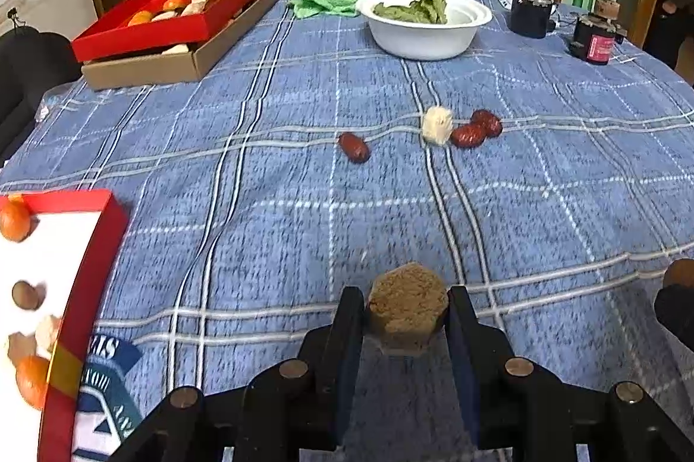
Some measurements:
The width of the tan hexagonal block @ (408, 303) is 24 mm.
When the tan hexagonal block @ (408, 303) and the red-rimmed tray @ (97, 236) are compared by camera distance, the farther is the red-rimmed tray.
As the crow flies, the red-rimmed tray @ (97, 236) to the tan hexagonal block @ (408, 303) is 209 mm.
